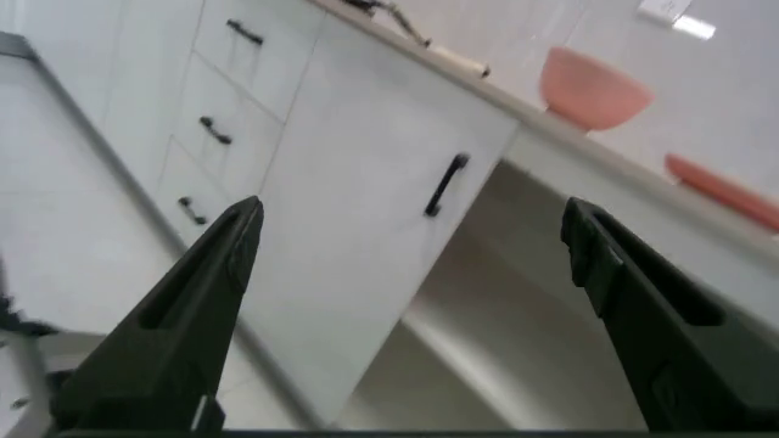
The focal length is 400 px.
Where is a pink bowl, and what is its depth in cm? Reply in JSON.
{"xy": [590, 93], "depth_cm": 47.8}
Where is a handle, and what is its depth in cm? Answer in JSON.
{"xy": [460, 158], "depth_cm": 53.3}
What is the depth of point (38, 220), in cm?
100.6
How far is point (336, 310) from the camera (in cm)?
72.8
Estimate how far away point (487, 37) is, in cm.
110.0
